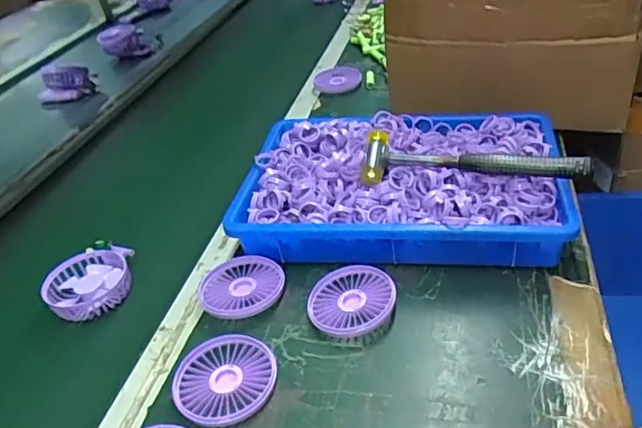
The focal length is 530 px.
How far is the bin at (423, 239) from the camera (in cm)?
63.5
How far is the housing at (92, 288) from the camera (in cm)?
61.1
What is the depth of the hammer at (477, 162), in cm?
56.9
